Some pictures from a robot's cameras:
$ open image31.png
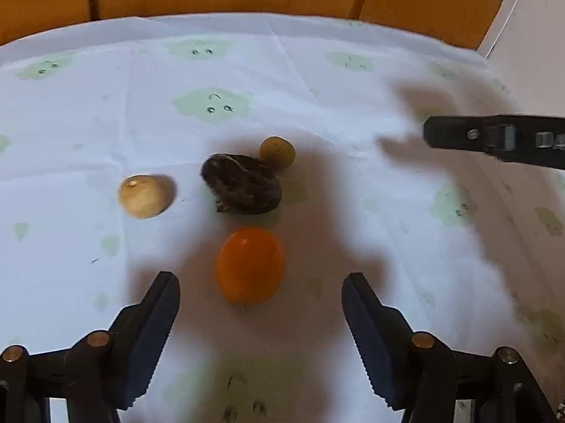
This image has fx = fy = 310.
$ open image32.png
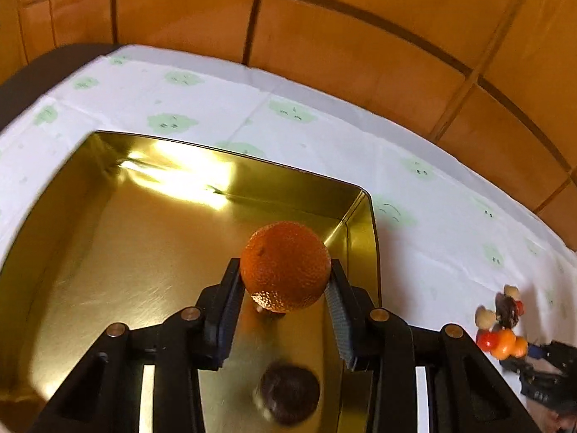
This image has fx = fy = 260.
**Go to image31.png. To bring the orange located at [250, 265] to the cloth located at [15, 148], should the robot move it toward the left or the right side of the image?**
left

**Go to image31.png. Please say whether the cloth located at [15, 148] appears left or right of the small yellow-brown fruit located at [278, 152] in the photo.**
left

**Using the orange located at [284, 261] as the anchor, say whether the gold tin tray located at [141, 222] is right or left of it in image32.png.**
left

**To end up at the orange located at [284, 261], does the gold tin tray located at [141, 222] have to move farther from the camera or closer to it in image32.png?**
closer

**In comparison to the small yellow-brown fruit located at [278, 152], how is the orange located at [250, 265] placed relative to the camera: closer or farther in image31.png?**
closer

